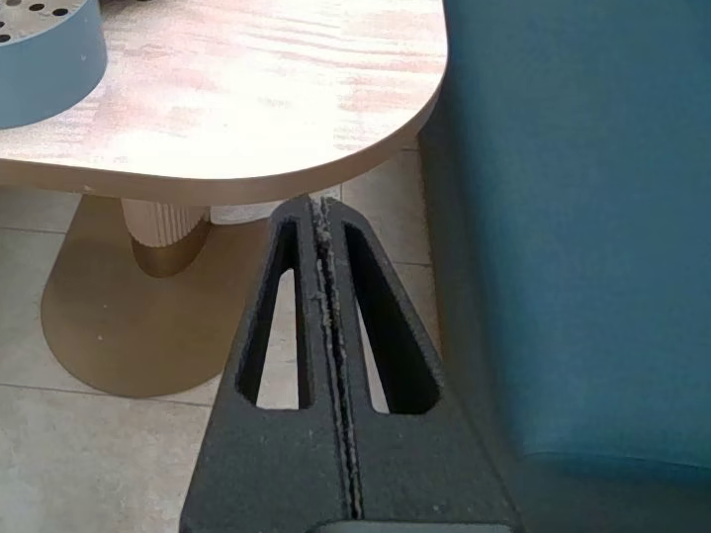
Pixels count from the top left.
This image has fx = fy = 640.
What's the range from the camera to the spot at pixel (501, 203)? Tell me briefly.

73.1 cm or so.

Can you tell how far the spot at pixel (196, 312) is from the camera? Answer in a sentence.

I'd say 107.4 cm.

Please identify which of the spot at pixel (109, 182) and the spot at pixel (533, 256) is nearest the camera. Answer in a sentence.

That would be the spot at pixel (109, 182).

